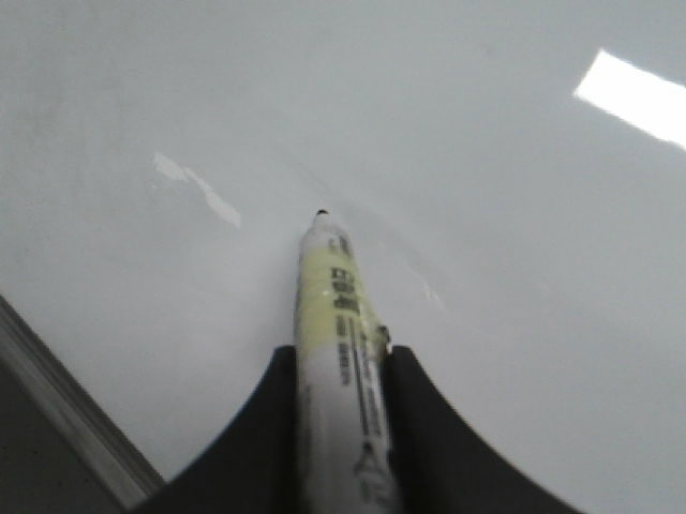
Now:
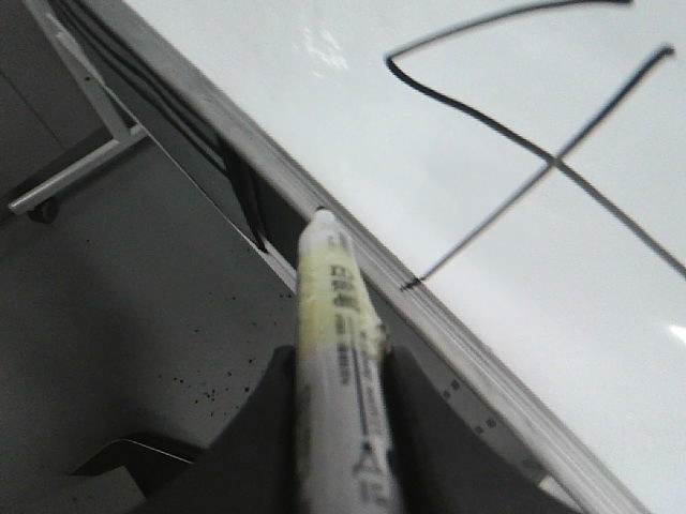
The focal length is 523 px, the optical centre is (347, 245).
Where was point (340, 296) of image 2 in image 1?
moved
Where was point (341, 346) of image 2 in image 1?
moved
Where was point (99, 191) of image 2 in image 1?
out of view
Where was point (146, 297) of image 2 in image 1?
out of view
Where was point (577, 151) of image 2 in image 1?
hidden
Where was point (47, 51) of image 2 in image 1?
out of view
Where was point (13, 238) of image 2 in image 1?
out of view
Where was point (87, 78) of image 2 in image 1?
out of view
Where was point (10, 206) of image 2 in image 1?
out of view
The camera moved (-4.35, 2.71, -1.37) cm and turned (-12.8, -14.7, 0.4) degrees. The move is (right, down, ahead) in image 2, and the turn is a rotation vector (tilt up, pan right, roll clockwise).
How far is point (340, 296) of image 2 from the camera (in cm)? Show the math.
Match in image 1: it moved, so can't triangulate
Depth ≈ 10.6 cm
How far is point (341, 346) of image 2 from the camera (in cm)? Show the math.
Match in image 1: it moved, so can't triangulate
Depth ≈ 9.4 cm
